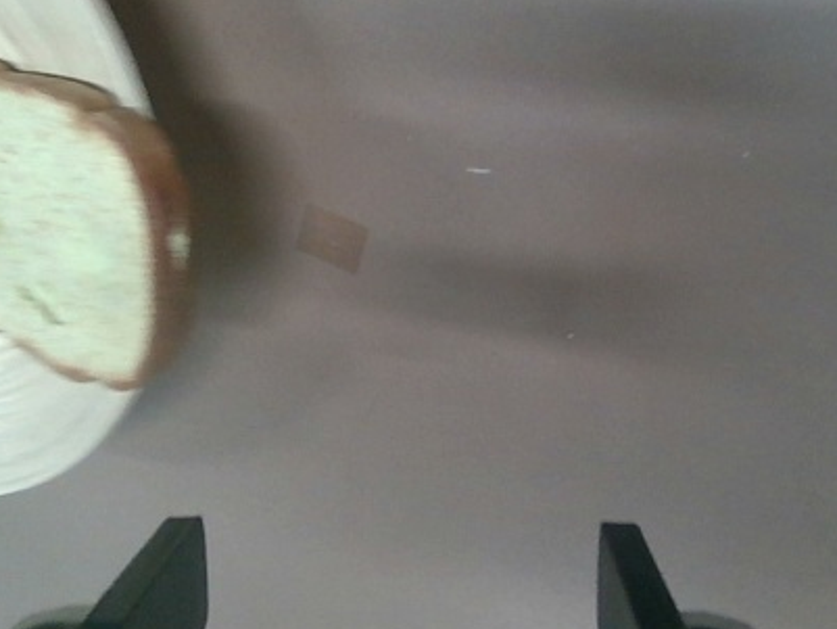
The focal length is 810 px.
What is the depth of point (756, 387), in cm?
31.7
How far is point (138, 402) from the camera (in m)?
0.413
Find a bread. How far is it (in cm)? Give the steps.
Pixel: (61, 182)
Edge pixels: (40, 76), (89, 379)
Size in the image = sqrt((89 - 40)**2 + (379 - 76)**2) = 307 px
Physical size ~ 12.5 cm
Distance = focal length * physical size / size in the image = 810 * 12.5 / 307 = 33.0 cm
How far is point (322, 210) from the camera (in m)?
0.341
